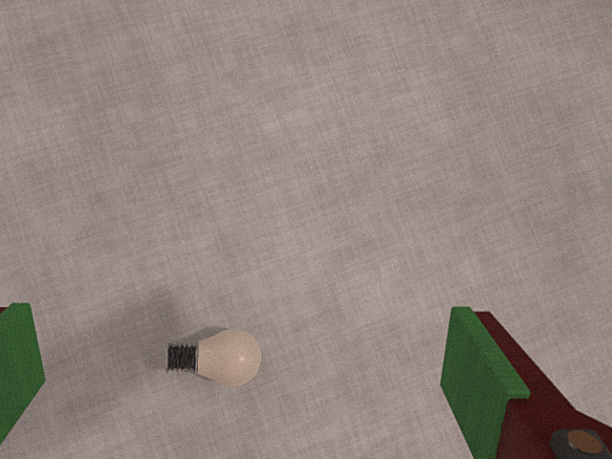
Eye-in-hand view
Q: how much farther is the surface at (x=409, y=260) compared to the bulb seen at (x=218, y=358)
Answer in centimeters.
A: Behind the bulb seen at (x=218, y=358), at a greater camera distance, sits the surface at (x=409, y=260), by 4.9 cm.
Q: How far away from the viewer does the surface at (x=373, y=76) sit? Answer in centimeters.
A: The photo places the surface at (x=373, y=76) at a depth of 26.5 cm.
Q: How far apart, point to point, are the surface at (x=125, y=286) and the surface at (x=373, y=76)? Answer in centimeters.
A: The 3D distance between the surface at (x=125, y=286) and the surface at (x=373, y=76) comes to 16.7 cm.
Q: How far back from the lens is the surface at (x=243, y=418)? Answer in centimeters.
A: The surface at (x=243, y=418) lies at roughly 23.0 cm from the camera.
Q: From this vantage point, how far off is the surface at (x=304, y=364)? Answer in centimeters.
A: The surface at (x=304, y=364) lies at roughly 23.9 cm from the camera.
Q: What's the distance between the surface at (x=243, y=418) and the bulb seen at (x=218, y=358)? Answer in centimeters.
A: Between the surface at (x=243, y=418) and the bulb seen at (x=218, y=358), the distance is 4.1 cm.
Q: How far back from the surface at (x=125, y=286) is the surface at (x=534, y=332) along the optical axis? Answer in centimeters.
A: The camera's distance to the surface at (x=534, y=332) is greater than its distance to the surface at (x=125, y=286) by 4.3 cm.
Q: Report the depth value at the surface at (x=259, y=39). Answer in centimeters.
A: The surface at (x=259, y=39) sits 25.4 cm from the camera.
